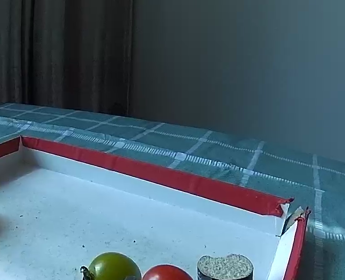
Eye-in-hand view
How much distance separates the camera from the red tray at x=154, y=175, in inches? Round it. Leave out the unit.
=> 13
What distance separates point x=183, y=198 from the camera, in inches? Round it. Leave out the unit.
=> 12
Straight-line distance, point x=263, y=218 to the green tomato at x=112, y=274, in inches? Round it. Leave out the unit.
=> 6
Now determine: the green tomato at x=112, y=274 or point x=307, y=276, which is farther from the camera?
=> point x=307, y=276
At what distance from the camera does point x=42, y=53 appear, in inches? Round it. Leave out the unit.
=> 39
